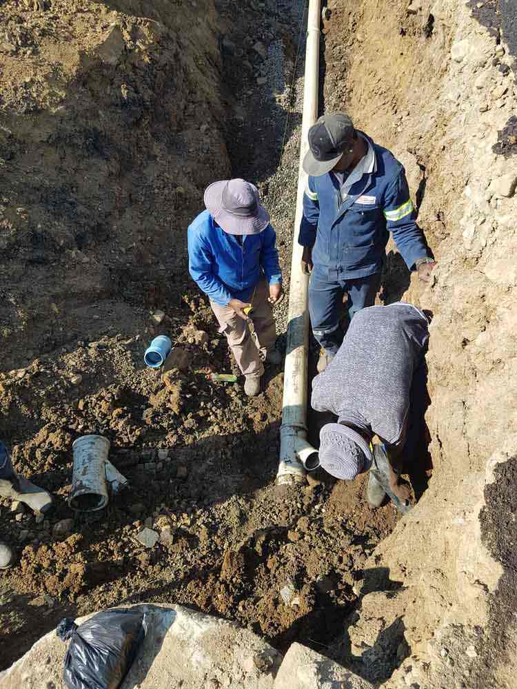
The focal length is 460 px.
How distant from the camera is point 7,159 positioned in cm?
487

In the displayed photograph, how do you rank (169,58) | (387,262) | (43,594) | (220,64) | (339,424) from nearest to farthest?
(339,424) < (43,594) < (387,262) < (169,58) < (220,64)

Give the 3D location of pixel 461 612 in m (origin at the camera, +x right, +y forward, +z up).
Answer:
(0.99, 2.25, -1.32)

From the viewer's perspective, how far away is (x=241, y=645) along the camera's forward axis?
2.29m

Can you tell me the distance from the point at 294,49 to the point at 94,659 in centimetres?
884

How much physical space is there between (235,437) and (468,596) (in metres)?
2.39

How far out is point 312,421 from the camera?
4.44 m

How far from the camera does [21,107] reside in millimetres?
4953

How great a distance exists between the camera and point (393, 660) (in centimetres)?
242

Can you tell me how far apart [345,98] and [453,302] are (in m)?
4.96

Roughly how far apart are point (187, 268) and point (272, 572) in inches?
137

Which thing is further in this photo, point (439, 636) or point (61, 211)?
point (61, 211)

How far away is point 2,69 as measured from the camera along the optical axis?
5074 mm

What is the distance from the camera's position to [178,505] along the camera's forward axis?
377 centimetres

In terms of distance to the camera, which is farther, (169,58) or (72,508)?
(169,58)

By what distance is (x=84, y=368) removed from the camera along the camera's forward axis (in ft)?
14.0

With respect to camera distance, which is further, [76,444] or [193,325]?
[193,325]

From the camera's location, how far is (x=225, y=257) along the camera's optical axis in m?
3.70

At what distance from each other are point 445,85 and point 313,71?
11.1ft

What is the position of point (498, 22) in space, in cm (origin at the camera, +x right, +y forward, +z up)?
(198, 380, 267)

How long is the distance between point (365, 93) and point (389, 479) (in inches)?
211

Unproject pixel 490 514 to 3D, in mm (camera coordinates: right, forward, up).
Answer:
(1223, 2422, -896)

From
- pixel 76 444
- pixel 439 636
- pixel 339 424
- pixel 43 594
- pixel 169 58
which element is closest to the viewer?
pixel 439 636
